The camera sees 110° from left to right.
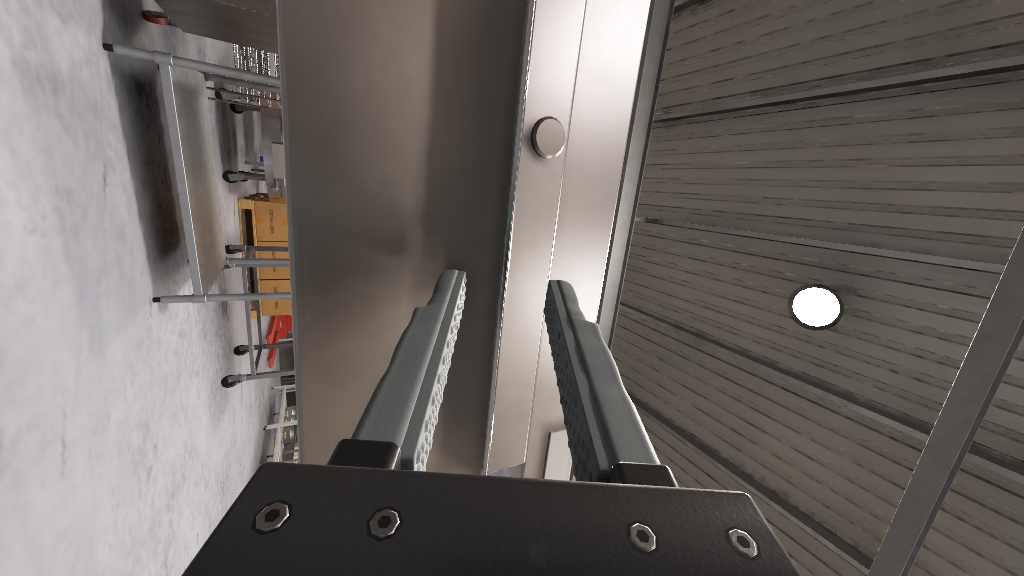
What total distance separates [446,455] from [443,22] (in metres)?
0.24

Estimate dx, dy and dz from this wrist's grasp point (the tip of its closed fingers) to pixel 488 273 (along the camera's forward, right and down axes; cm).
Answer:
(4.5, -1.1, -1.0)

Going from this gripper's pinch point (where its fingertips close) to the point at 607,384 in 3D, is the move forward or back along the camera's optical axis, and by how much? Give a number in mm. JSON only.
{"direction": "back", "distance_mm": 68}

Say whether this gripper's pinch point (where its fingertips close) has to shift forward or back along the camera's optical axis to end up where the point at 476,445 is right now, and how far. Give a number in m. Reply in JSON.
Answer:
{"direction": "forward", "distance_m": 0.075}

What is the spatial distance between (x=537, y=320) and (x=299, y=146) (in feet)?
0.52

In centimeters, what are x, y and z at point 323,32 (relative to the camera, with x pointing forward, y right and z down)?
(14.8, -7.7, -10.4)

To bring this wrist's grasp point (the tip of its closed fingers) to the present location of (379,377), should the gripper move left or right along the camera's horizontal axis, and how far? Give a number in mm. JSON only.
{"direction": "left", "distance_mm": 69}

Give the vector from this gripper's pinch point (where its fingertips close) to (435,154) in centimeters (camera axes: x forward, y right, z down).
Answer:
(1.3, -3.5, -6.8)

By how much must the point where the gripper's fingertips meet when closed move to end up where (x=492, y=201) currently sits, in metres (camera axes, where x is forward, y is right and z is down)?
(0.034, -0.008, -0.050)

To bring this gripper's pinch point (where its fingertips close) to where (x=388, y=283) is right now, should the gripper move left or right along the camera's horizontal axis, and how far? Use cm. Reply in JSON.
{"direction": "left", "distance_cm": 6.1}

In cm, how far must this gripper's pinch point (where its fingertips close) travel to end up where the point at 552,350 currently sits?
4.3

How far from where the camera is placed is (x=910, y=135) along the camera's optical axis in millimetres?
3192

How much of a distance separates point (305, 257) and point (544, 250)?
130 millimetres

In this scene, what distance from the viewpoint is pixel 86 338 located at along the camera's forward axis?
1.23 m

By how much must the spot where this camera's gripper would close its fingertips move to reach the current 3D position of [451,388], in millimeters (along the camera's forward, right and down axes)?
(54, -34, 60)

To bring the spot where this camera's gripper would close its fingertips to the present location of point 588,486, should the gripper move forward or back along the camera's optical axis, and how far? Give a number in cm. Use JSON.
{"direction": "back", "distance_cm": 10.9}

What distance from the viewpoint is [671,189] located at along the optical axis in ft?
17.40

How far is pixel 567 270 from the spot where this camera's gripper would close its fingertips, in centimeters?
12.4

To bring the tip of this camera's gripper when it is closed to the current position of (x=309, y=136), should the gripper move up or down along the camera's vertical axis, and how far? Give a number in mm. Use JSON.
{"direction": "up", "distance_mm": 66}

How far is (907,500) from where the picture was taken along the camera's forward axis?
101.38 inches
